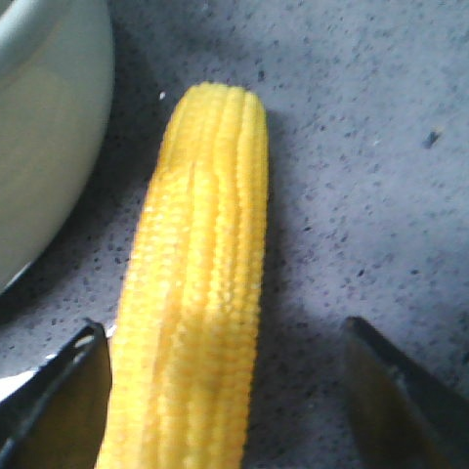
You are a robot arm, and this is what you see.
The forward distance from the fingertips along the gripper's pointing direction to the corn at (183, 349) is 0.029 meters.
